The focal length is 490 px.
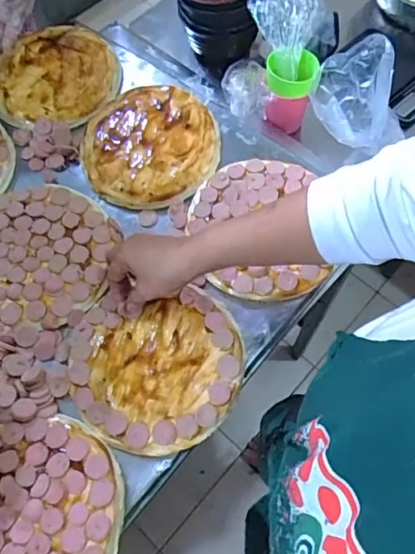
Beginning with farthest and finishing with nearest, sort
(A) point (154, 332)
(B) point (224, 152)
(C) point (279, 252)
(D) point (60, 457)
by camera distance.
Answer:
(B) point (224, 152), (A) point (154, 332), (D) point (60, 457), (C) point (279, 252)

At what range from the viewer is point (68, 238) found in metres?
0.643

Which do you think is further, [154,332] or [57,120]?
[57,120]

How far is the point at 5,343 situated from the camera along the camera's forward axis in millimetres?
589

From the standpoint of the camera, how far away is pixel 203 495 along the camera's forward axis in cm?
125.5

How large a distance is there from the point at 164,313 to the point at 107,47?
0.470 metres

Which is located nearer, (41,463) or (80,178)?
(41,463)

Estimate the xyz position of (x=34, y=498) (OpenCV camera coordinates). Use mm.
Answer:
(-176, 226, 509)

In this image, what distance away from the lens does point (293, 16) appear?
701 millimetres

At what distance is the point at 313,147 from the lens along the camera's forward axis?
756 mm

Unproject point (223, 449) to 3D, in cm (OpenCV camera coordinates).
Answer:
(4.4, 45.7, 131.0)

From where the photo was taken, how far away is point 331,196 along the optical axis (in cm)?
41.8

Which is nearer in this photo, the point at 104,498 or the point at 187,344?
the point at 104,498

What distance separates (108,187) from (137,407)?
0.991 feet

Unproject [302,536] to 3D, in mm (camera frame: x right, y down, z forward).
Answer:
(58, 157, 300)

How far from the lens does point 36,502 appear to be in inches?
19.95

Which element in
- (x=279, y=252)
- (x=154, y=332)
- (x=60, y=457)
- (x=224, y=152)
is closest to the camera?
(x=279, y=252)

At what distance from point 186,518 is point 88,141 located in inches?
38.07

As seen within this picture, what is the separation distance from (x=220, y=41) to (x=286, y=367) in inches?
35.85

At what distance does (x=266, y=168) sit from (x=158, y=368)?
0.303 m

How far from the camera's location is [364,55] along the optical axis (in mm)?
690

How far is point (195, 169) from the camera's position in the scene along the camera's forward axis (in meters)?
0.673

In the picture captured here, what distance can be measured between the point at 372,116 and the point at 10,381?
59.8 cm
